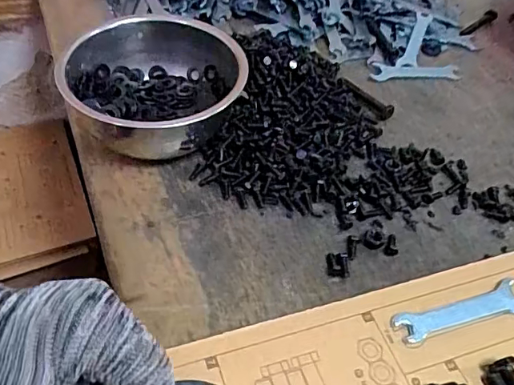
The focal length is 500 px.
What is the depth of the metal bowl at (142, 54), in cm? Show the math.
Edges: (54, 81), (247, 81)
True size across the line of sight ≈ 18.5 cm
Apparent size = 247 - 54 = 193 px
Depth = focal length · true size / apparent size = 500 · 18.5 / 193 = 47.9 cm
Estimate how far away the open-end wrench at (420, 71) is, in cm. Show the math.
Edges: (369, 74), (458, 75)
True size across the line of sight ≈ 10.6 cm
Apparent size = √((458 - 369)² + (75 - 74)²) = 89 px
Depth = focal length · true size / apparent size = 500 · 10.6 / 89 = 59.6 cm
